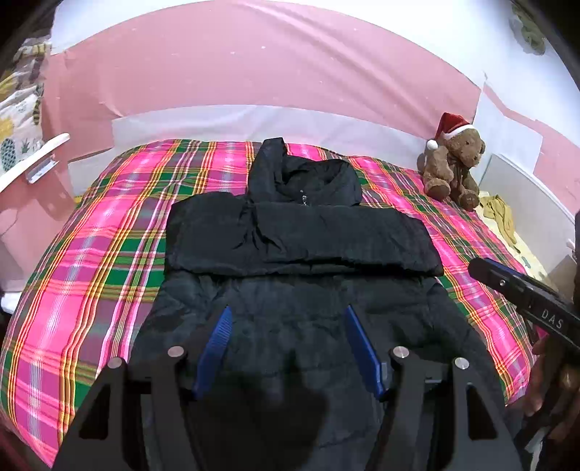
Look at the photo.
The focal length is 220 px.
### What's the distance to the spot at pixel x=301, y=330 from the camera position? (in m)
0.232 m

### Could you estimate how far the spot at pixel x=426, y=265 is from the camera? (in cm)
34.3 cm

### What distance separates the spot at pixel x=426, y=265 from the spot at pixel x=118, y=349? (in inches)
19.0 in

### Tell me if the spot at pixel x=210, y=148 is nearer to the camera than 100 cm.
yes

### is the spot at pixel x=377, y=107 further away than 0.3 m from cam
yes

